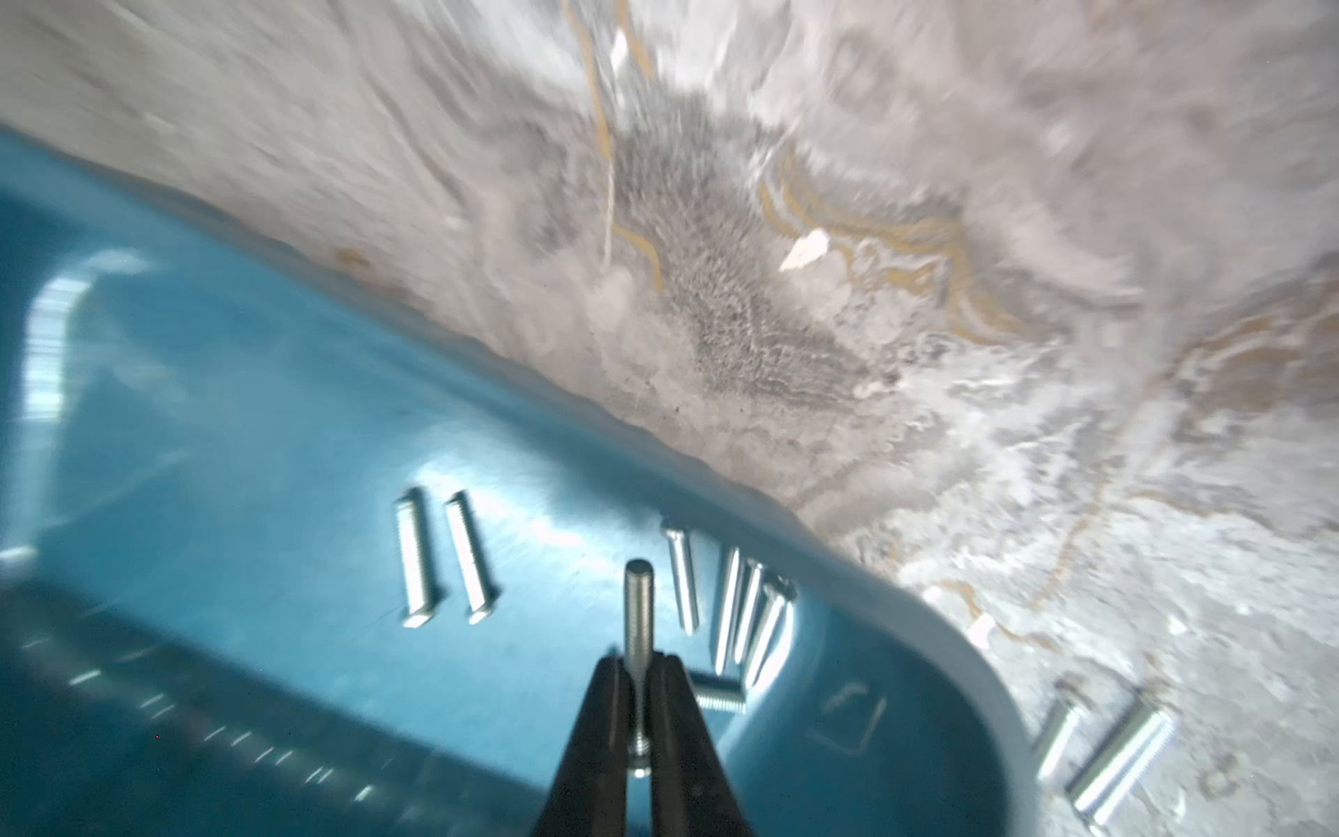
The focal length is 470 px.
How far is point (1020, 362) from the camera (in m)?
0.126
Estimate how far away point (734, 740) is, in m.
0.146
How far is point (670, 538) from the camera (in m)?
0.134
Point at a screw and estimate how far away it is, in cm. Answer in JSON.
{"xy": [481, 594], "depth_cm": 13.6}
